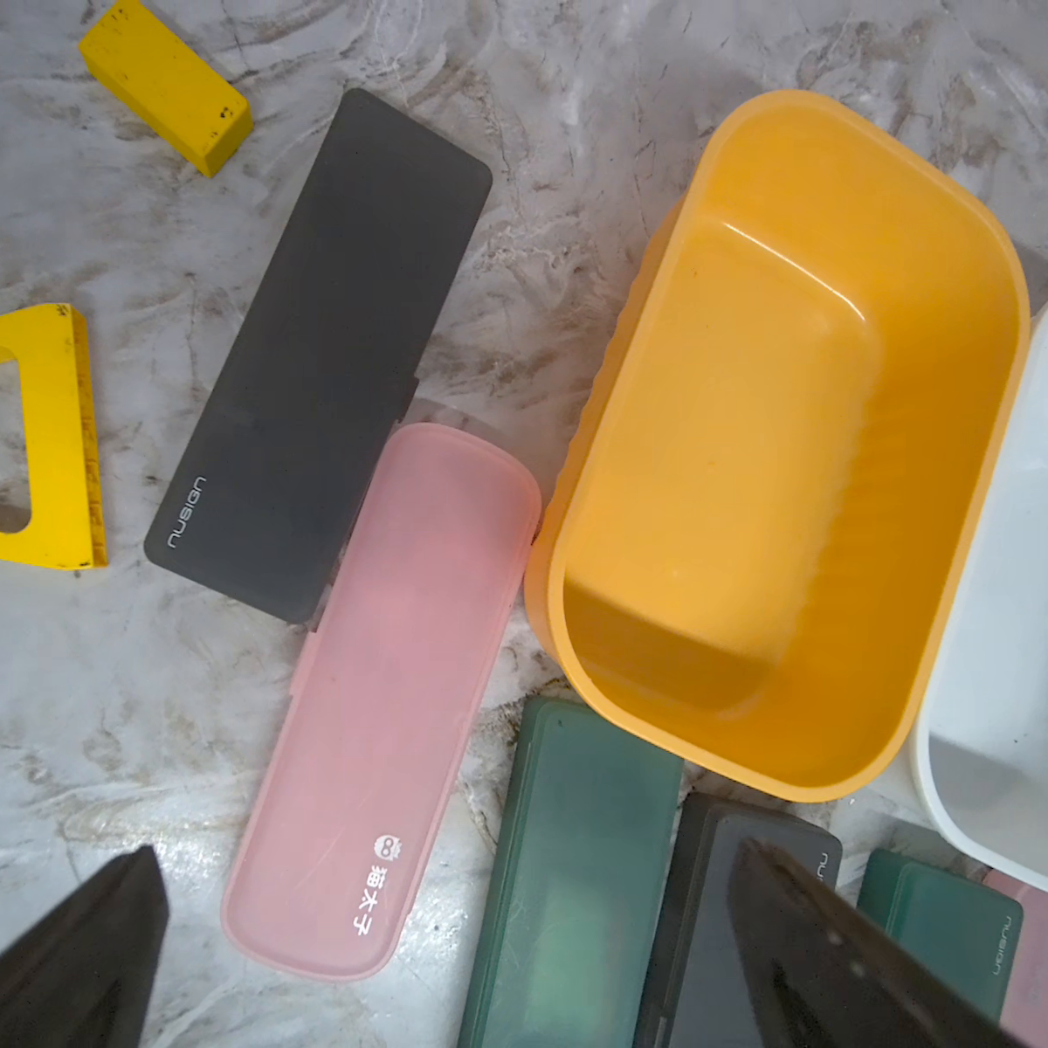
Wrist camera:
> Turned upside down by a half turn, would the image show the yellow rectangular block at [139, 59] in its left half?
no
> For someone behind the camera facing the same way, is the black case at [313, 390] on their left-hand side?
yes
